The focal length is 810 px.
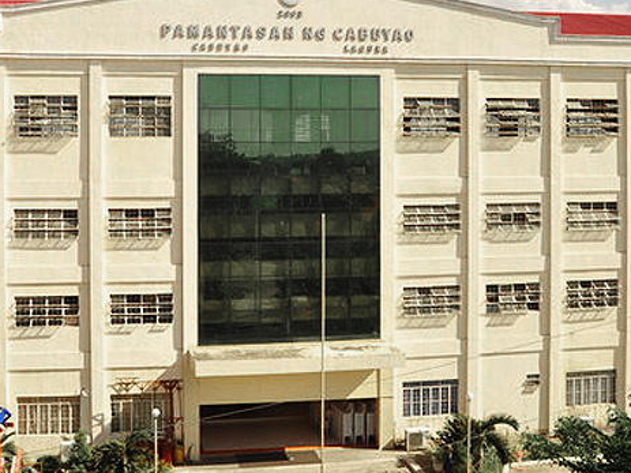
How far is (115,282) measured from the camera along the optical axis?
26415 mm

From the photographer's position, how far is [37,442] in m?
26.2

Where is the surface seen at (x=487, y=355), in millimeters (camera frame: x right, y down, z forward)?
(6051, 4181, 29390)

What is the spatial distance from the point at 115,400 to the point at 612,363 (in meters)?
17.9

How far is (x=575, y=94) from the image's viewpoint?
97.4ft

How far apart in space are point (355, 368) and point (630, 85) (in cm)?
1446

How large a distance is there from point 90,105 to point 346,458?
1448cm

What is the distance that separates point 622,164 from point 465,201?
6.15m

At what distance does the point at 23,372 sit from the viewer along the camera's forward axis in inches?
1026

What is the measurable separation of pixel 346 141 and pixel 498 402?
1083cm

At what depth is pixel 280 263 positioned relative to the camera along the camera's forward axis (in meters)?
27.4

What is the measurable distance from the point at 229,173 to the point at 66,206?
549cm

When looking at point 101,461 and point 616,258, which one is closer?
point 101,461

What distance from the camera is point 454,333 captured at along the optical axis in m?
29.2

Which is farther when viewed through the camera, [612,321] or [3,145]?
[612,321]

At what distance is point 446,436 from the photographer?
2601 centimetres

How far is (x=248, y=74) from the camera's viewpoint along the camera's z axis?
26.9m

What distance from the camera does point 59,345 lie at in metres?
26.3

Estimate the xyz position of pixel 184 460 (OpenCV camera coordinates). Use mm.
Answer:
(-4322, 7345, 26767)

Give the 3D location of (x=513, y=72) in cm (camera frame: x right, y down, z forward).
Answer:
(699, -582, 2905)
